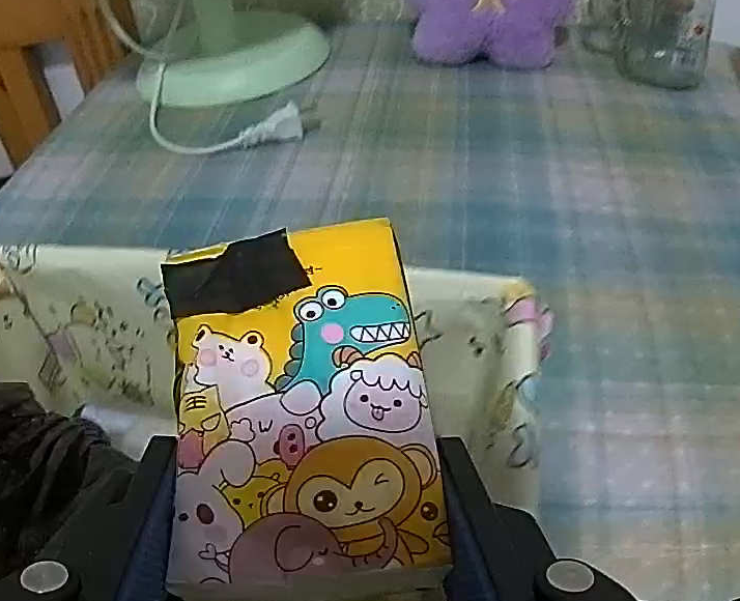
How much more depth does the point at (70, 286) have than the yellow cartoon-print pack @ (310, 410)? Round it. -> 10cm
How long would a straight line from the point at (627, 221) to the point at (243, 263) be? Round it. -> 28cm
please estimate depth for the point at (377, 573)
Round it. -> 10cm
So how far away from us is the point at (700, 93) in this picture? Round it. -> 46cm
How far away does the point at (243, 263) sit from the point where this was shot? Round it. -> 13cm
